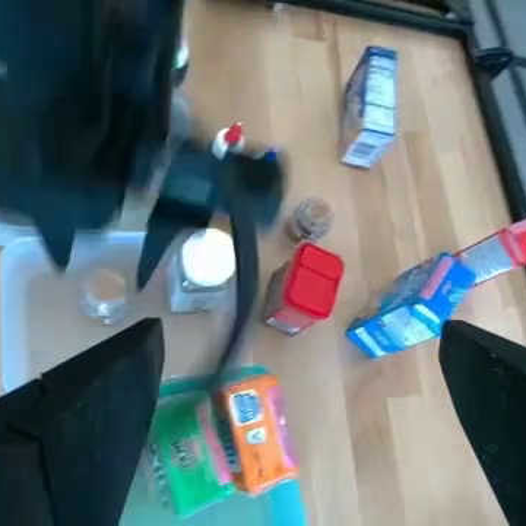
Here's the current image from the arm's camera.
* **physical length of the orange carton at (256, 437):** 2.8 inches
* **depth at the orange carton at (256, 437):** 12.4 inches
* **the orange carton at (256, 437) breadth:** 1.7 inches
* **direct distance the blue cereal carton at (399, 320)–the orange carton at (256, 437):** 6.8 inches
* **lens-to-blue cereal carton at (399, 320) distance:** 16.4 inches
